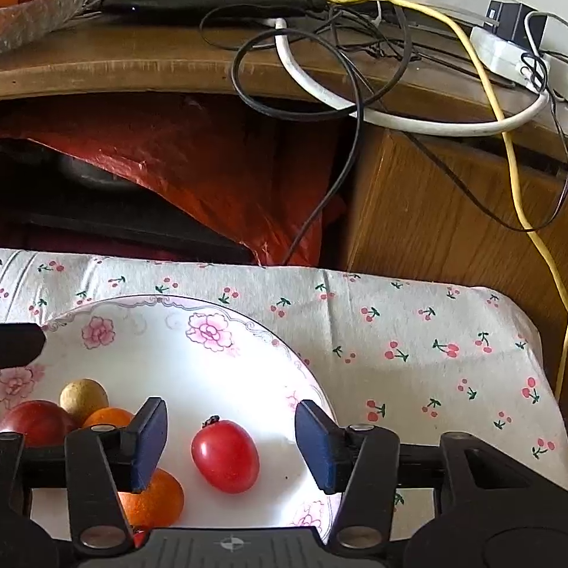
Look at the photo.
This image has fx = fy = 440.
- object width the small red tomato at pixel 224,452: 34 mm
- farther object (the small red tomato at pixel 224,452 | the plate at pixel 207,359): the plate
- spatial distance the plate at pixel 207,359 to the small red tomato at pixel 224,452: 64 mm
